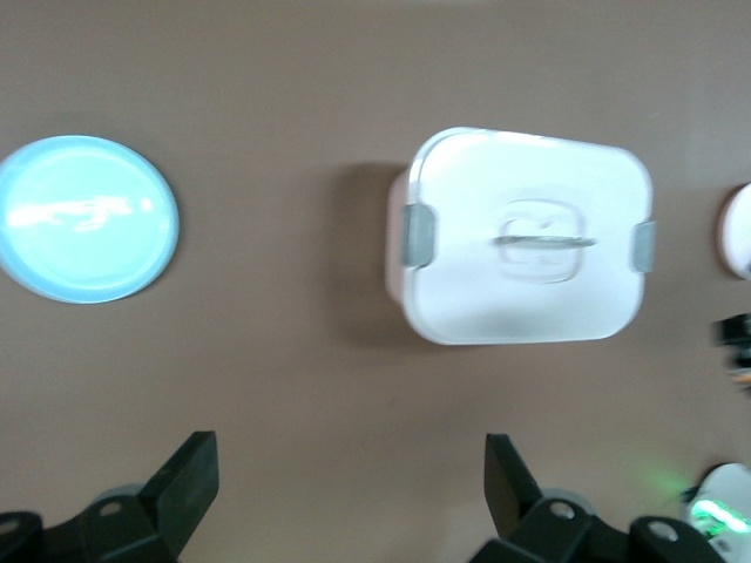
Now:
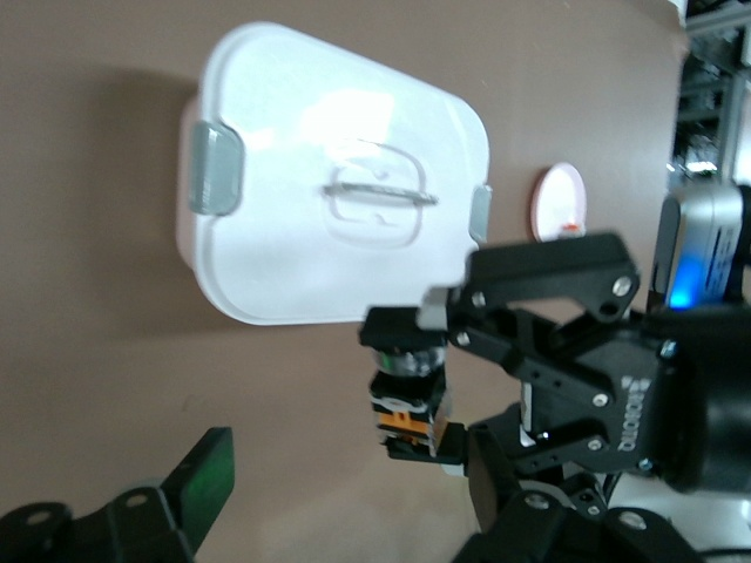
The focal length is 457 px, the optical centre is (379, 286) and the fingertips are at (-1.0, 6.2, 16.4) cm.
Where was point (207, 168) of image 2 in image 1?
[411, 235]
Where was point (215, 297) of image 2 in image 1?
[419, 325]
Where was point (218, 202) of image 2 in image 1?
[420, 257]
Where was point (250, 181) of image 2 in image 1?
[442, 241]
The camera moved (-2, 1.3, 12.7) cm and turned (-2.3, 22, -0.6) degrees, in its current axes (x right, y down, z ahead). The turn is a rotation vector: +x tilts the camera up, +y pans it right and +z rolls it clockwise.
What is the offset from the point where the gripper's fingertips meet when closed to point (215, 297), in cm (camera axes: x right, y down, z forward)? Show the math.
In image 1: (419, 325)
Lens distortion: small, but the parallax is too slight for a reliable depth
Estimated depth ~ 34.9 cm
Right of the camera = (x - centre x) * depth / focal length = (215 - 379) * 34.9 / 457 = -12.5 cm
Down from the camera = (y - centre y) * depth / focal length = (297 - 286) * 34.9 / 457 = 0.8 cm
From the fingertips = (right, down, depth) - fingertips = (-12.5, 0.8, 34.9) - (-1.0, 6.2, 16.4) = (-11.5, -5.4, 18.5) cm
Between the fingers? no
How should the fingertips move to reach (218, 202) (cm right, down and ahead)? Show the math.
In image 1: (420, 257)
Lens distortion: small, but the parallax is too slight for a reliable depth
Estimated depth ~ 33.3 cm
Right of the camera = (x - centre x) * depth / focal length = (218 - 379) * 33.3 / 457 = -11.7 cm
Down from the camera = (y - centre y) * depth / focal length = (202 - 286) * 33.3 / 457 = -6.1 cm
From the fingertips = (right, down, depth) - fingertips = (-11.7, -6.1, 33.3) - (-1.0, 6.2, 16.4) = (-10.7, -12.3, 16.9) cm
Between the fingers? no
